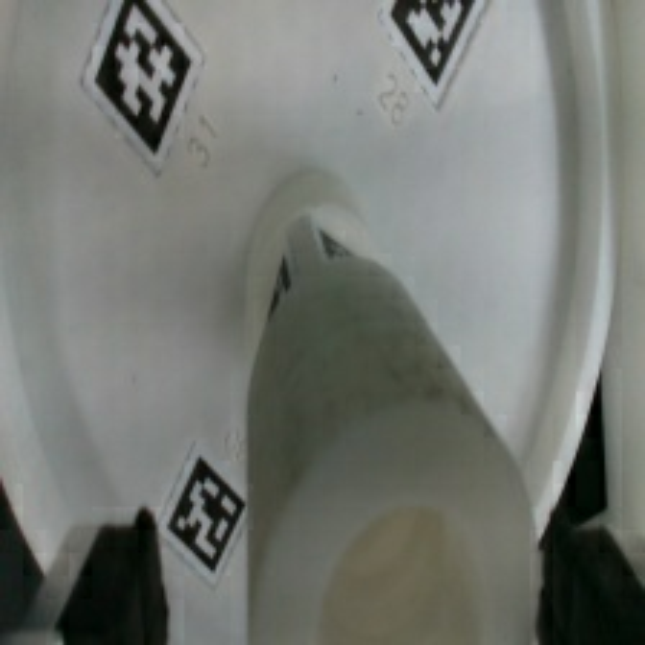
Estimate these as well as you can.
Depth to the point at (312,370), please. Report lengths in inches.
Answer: 2.8in
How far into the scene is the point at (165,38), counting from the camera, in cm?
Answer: 13.2cm
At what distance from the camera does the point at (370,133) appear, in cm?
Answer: 14.5cm
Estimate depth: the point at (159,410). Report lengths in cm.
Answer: 15.5cm
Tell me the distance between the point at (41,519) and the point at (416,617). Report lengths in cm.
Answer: 12.7cm
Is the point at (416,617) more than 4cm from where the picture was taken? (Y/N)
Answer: Y
